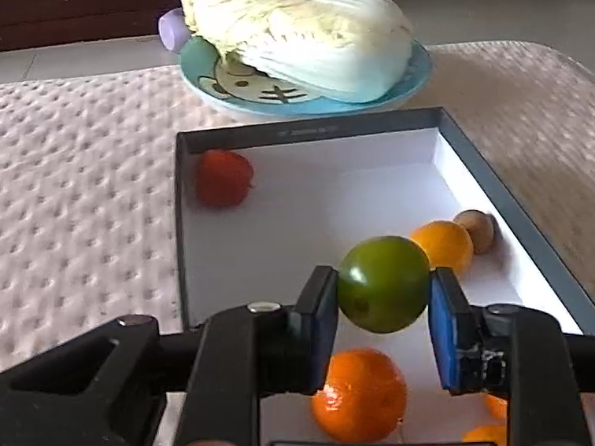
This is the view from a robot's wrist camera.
- What's the grasp width for the red fruit? Answer in centimetres.
- Just about 3.4 centimetres.
- what depth is the cabbage at
Answer in centimetres.
- I'd estimate 42.0 centimetres.
